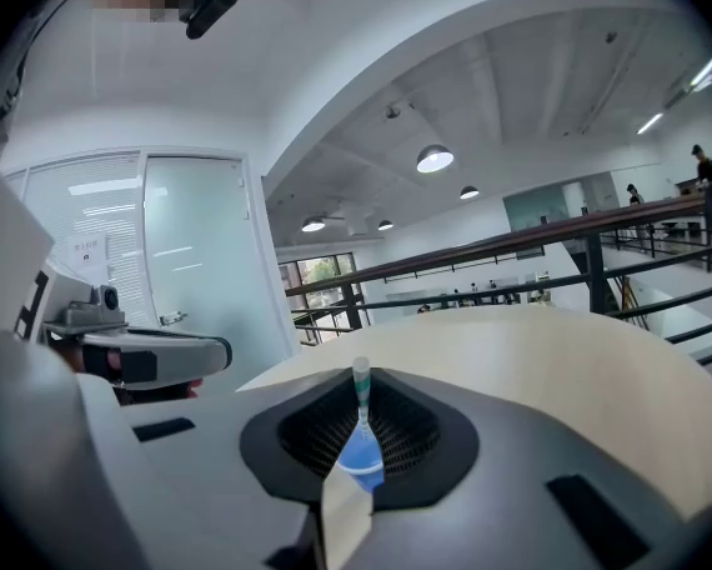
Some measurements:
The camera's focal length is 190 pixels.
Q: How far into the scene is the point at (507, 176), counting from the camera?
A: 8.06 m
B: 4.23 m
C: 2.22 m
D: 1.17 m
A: B
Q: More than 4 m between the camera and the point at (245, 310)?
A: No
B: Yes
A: A
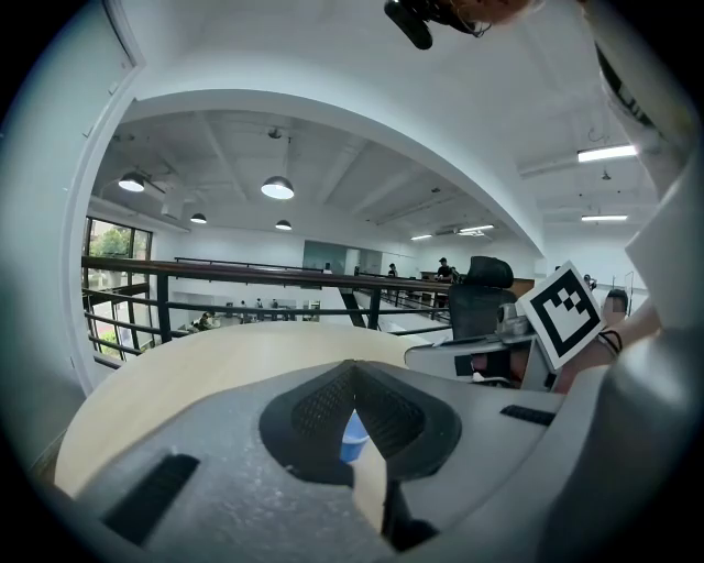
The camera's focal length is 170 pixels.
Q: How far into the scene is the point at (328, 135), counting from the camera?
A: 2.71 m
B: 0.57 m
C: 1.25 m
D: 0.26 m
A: A
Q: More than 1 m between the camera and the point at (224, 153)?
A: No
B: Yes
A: B
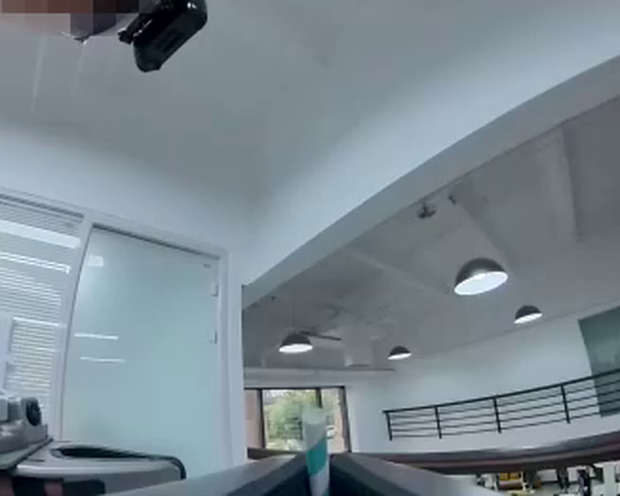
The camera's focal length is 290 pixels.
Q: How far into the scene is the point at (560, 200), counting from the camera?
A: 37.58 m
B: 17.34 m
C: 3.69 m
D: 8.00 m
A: C
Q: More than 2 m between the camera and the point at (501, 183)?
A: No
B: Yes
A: B
